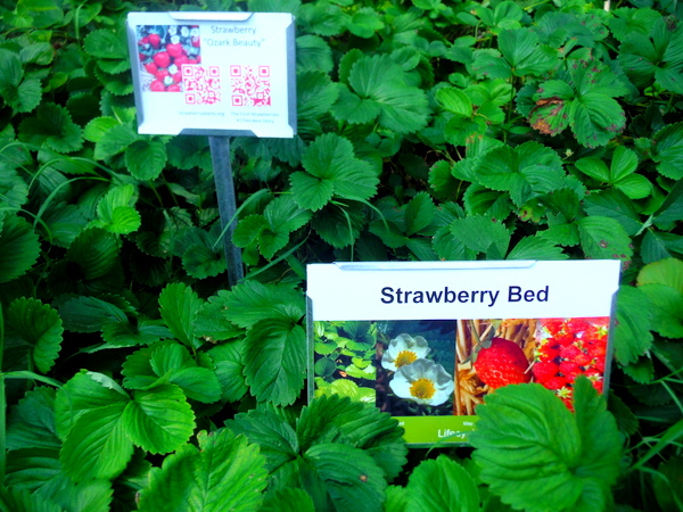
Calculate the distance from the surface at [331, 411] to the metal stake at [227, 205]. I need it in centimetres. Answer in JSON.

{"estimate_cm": 21.9}

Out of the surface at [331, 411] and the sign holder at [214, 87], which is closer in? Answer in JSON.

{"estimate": "surface at [331, 411]"}

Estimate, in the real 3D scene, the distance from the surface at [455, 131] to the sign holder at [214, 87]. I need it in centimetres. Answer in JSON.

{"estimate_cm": 22.8}

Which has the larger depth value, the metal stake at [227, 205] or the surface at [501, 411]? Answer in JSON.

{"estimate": "metal stake at [227, 205]"}

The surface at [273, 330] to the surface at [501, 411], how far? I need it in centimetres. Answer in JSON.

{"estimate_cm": 16.5}

